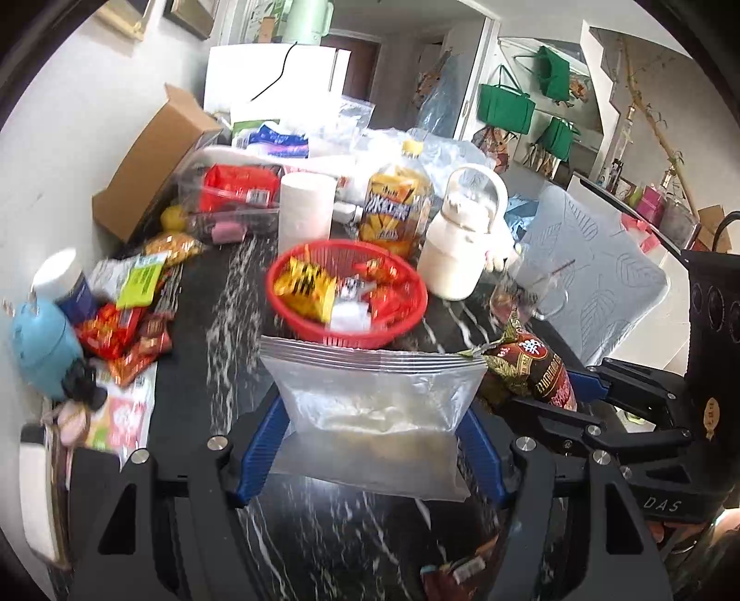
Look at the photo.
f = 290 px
The spot at (326, 484) and the round red plastic basket @ (398, 333) differ in depth, and the closer of them is the spot at (326, 484).
In camera coordinates, the spot at (301, 227) has a depth of 36 cm.
The 3D distance between the spot at (349, 296) and the round red plastic basket @ (398, 333) comes to 10 cm.
Comparing how far the spot at (428, 282) and the spot at (349, 296) are from the camera, the farther is the spot at (428, 282).
A string stretched from the spot at (428, 282) to the spot at (131, 260) would measure 44 cm.
